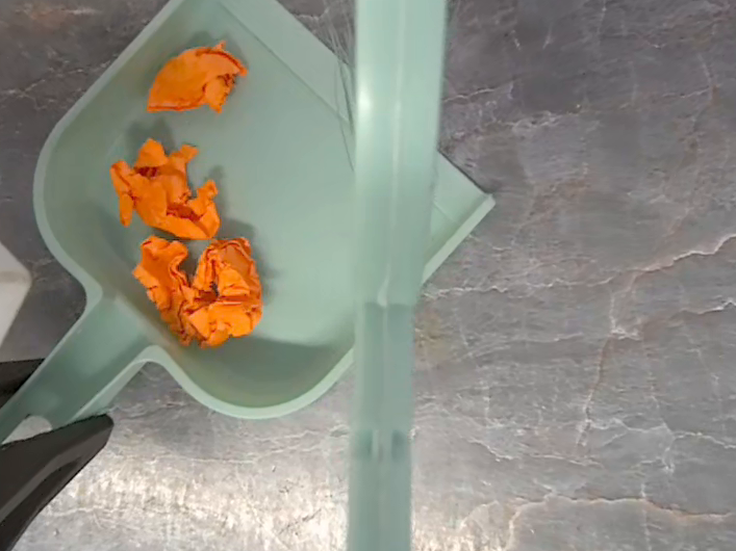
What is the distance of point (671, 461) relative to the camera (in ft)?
0.89

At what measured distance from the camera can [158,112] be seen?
0.945ft

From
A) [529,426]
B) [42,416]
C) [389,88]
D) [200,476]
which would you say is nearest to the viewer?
[389,88]

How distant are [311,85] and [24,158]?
0.13m

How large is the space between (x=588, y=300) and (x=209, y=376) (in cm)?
14.8

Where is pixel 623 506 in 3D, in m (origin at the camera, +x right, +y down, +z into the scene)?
(0.099, 0.084, 0.274)

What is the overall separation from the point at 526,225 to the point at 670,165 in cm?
5.7

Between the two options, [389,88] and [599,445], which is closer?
[389,88]

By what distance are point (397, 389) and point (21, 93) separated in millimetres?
271

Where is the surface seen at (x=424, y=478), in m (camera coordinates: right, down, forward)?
(0.023, 0.077, 0.284)

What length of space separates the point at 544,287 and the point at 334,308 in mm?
83

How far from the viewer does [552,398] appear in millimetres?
276

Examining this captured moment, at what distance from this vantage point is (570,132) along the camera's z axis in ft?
0.88

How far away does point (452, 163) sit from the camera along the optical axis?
0.28 m

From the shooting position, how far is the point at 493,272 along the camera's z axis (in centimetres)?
27.6

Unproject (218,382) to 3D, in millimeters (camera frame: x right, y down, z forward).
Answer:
(-57, 38, 266)

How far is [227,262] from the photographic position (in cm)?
27.6

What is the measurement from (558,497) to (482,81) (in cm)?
15.6

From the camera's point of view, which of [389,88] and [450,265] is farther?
[450,265]

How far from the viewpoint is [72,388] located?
0.25m

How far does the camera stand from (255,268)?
287mm

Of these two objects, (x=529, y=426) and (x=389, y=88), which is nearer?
(x=389, y=88)

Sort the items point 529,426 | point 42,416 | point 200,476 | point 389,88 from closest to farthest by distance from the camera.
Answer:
point 389,88 → point 42,416 → point 529,426 → point 200,476
